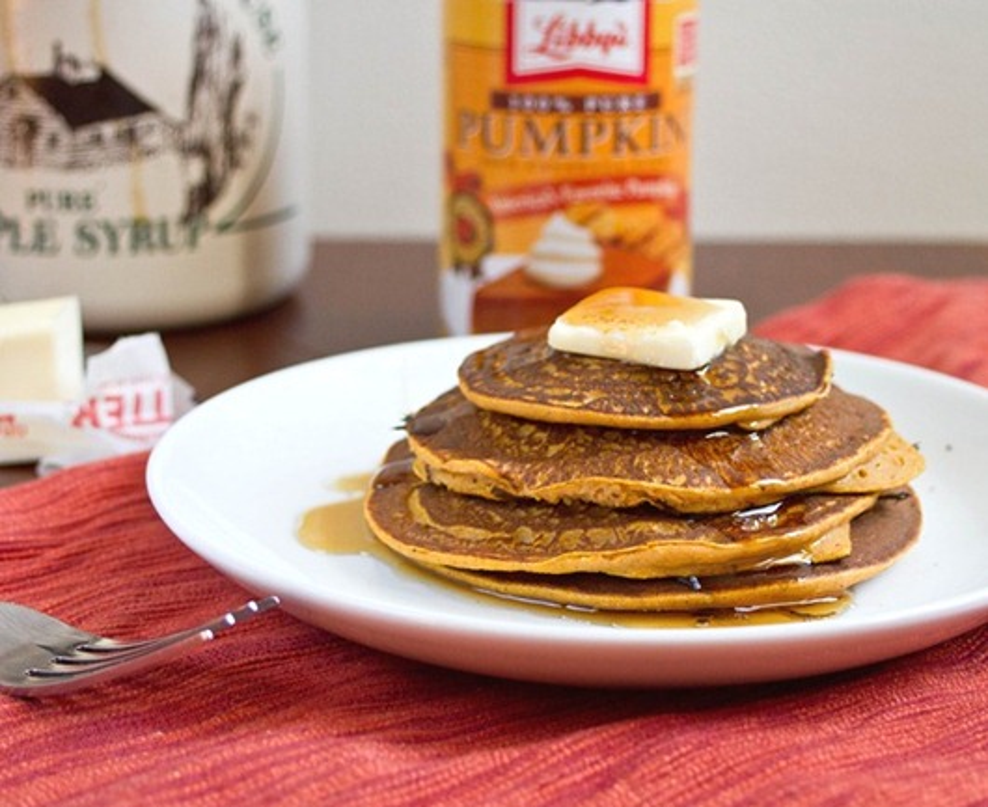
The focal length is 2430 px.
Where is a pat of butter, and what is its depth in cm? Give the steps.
Pixel: (649, 328)
Endpoints: (552, 327), (746, 328)
Apparent size = √((746 − 552)² + (328 − 327)²) = 194 px
Physical size ≈ 4.7 cm
Distance from the camera = focal length × physical size ÷ apparent size = 2430 × 4.7 ÷ 194 = 58.9 cm
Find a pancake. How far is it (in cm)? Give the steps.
Pixel: (601, 533)
Endpoints: (370, 522), (847, 541)
Apparent size = √((847 − 370)² + (541 − 522)²) = 477 px
Physical size ≈ 11.1 cm
Distance from the camera = focal length × physical size ÷ apparent size = 2430 × 11.1 ÷ 477 = 56.5 cm
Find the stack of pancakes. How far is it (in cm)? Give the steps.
Pixel: (649, 479)
Endpoints: (377, 476), (906, 483)
Apparent size = √((906 − 377)² + (483 − 476)²) = 529 px
Physical size ≈ 12.5 cm
Distance from the camera = focal length × physical size ÷ apparent size = 2430 × 12.5 ÷ 529 = 57.4 cm
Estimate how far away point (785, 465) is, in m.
0.573
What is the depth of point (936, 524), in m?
0.621
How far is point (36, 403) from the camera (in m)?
0.718
